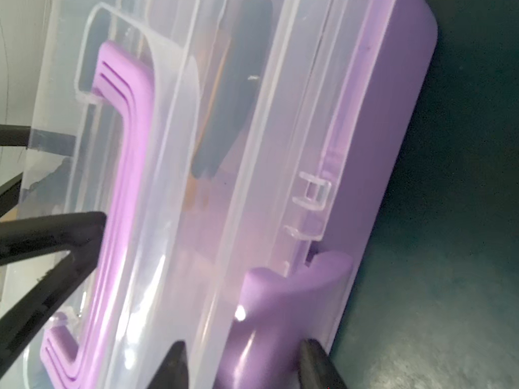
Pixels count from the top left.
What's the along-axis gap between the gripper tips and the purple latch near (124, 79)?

54 mm more.

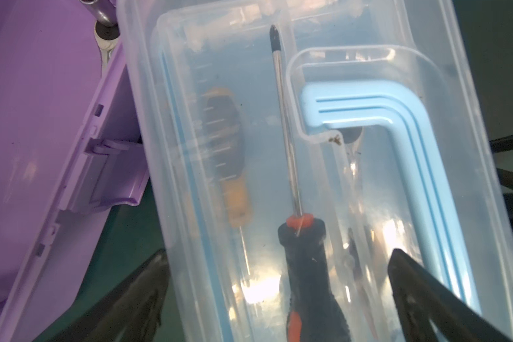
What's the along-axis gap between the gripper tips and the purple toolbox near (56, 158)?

103 mm more.

